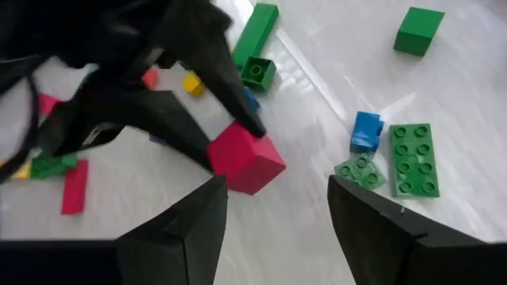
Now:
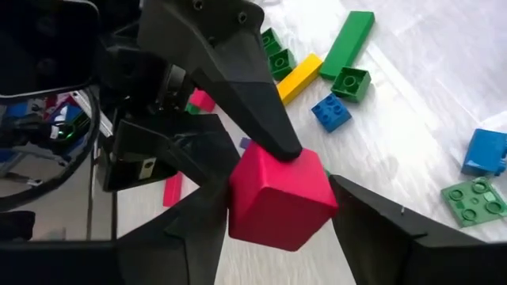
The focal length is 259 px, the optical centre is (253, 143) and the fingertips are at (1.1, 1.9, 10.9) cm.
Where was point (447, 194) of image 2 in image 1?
[338, 170]
